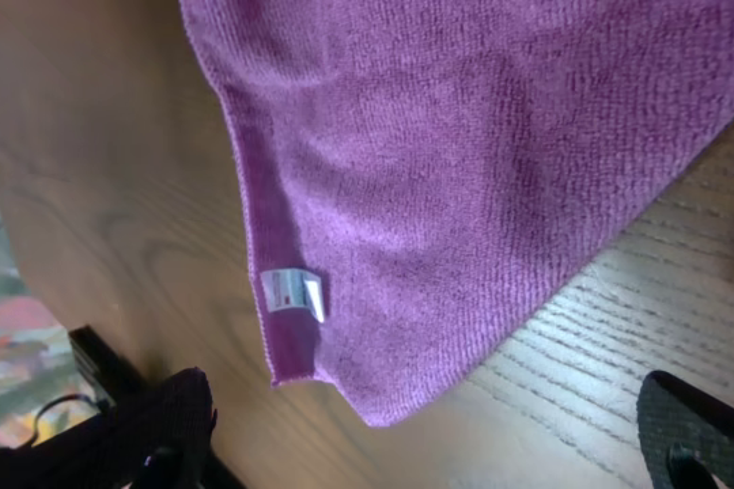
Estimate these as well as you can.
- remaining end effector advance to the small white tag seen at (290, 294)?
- Approx. 11 cm
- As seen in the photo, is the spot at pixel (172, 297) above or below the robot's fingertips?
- Above
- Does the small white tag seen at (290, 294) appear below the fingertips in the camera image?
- No
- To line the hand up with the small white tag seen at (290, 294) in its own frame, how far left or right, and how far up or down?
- Left by 6 cm, down by 4 cm
